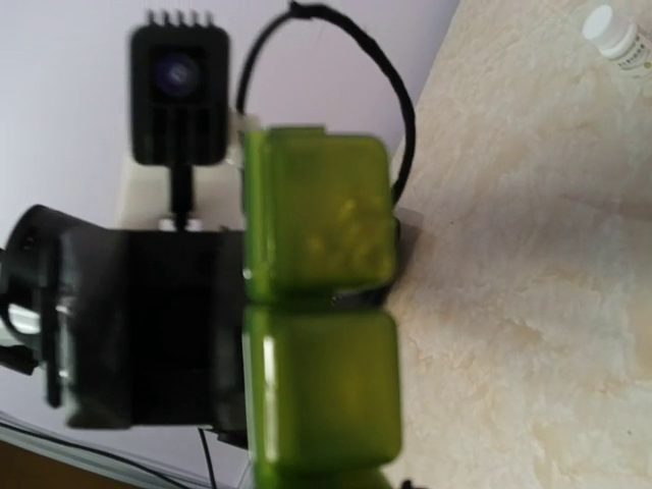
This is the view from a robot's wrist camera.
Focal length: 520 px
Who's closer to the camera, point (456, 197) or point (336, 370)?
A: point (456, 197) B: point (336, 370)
B: point (336, 370)
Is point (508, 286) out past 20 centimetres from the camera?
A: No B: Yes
B: Yes
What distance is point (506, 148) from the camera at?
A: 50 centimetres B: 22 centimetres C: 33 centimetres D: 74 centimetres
A: 50 centimetres
